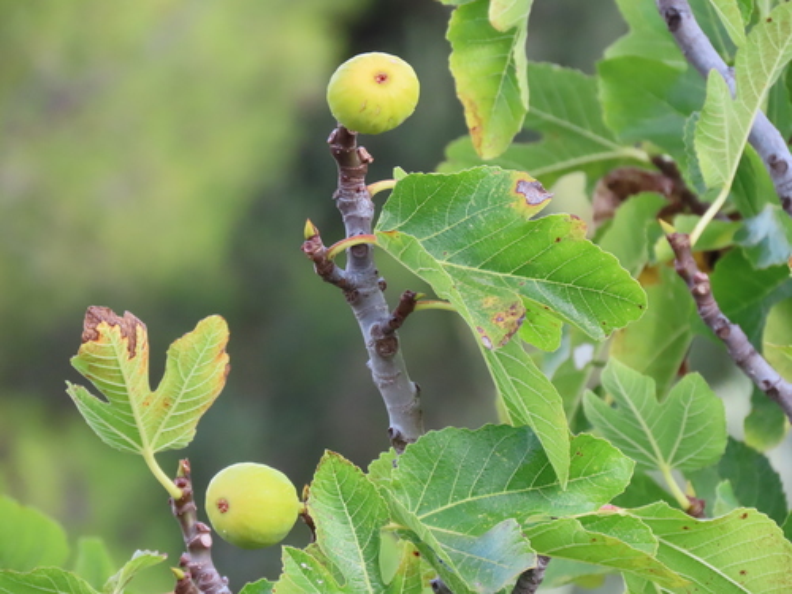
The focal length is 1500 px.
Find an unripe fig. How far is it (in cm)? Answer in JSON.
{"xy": [373, 92], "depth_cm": 65.6}
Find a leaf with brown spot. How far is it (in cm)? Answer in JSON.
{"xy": [506, 257], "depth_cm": 63.0}
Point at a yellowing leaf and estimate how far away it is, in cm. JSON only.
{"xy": [133, 390], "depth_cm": 63.7}
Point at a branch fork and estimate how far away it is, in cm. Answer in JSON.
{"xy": [366, 287], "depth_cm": 66.6}
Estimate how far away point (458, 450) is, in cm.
62.5
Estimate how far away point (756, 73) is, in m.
0.743
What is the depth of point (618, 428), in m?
0.763
